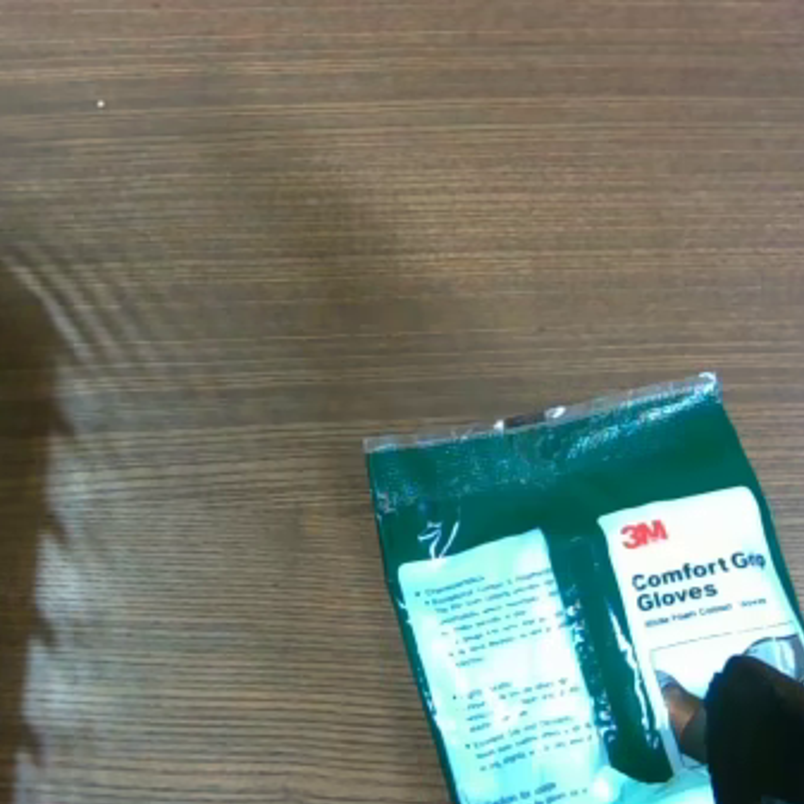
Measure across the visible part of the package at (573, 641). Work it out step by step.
True span: about 12.9 cm
Edge pixels: (414, 672), (793, 599)
Span in the image = sqrt((793 - 414)^2 + (672 - 599)^2) = 386 px
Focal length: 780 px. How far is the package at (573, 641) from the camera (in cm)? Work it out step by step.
Distance = focal length * true span / span in the image = 780 * 12.9 / 386 = 26.1 cm
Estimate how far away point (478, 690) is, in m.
0.249
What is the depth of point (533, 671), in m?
0.251
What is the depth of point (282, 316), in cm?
30.1
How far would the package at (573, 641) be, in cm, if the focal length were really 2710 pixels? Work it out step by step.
Distance = focal length * true span / span in the image = 2710 * 12.9 / 386 = 90.6 cm
